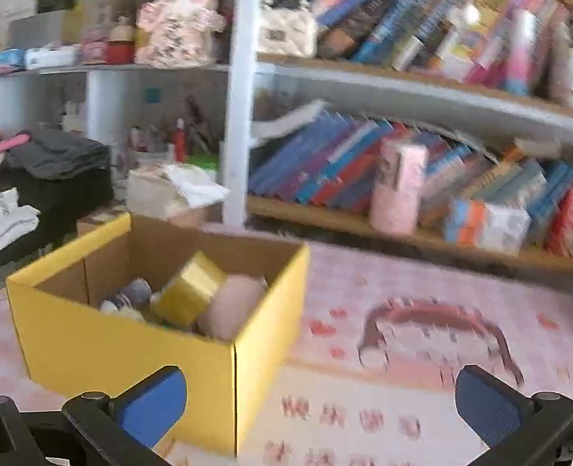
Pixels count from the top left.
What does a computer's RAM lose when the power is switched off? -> It loses the data it was temporarily holding, because RAM is normally volatile memory.
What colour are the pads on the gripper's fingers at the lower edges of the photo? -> The pads on the gripper's fingers are blue.
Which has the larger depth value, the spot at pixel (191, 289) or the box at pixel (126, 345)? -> Comparing the spot at pixel (191, 289) with the box at pixel (126, 345), the object at greater depth is the spot at pixel (191, 289).
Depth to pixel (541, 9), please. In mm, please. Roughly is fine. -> The depth of pixel (541, 9) is 638 mm.
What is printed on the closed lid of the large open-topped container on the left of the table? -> It has no closed lid; it's open.
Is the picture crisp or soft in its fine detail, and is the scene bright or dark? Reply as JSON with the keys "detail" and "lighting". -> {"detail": "soft", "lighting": "bright"}
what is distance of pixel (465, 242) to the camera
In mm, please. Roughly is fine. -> Pixel (465, 242) has a depth from the camera of 761 mm.
